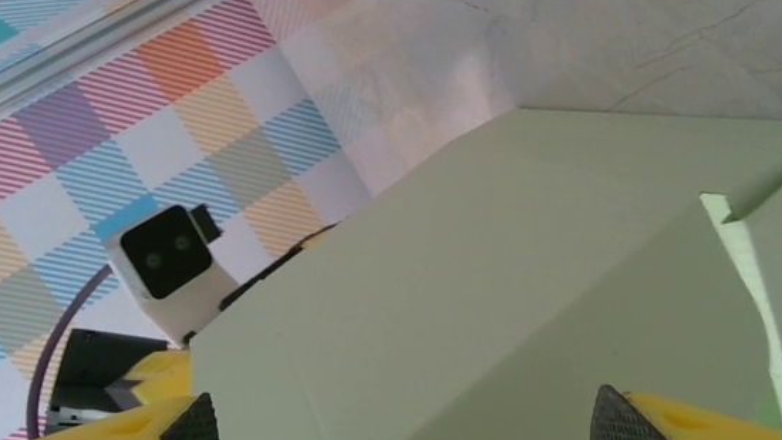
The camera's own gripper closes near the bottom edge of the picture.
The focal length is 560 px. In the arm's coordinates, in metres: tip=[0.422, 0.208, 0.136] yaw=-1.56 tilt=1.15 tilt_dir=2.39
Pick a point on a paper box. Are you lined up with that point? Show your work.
Paper box: at (422, 359)
Going straight down, the gripper lands: right of the picture
Offset right in the picture ≈ -0.010 m
Offset up in the picture ≈ -0.040 m
Picture right, in the arm's axes = (cos(yaw), sin(yaw)) = (cos(-1.56), sin(-1.56)) = (0.011, -1.000)
Picture up, in the arm's axes = (-sin(yaw), cos(yaw)) = (1.000, 0.011)
Move = offset right * picture right + offset up * picture up = -0.010 * (0.011, -1.000) + (-0.040) * (1.000, 0.011) = (-0.040, 0.010) m
Target = tip + move = (0.422, 0.208) + (-0.040, 0.010) = (0.382, 0.218) m
Distance to move = sqrt((-0.040)^2 + 0.010^2) = 0.041 m
Lined up (within 0.02 m)? 0.041 >= 0.02, so no
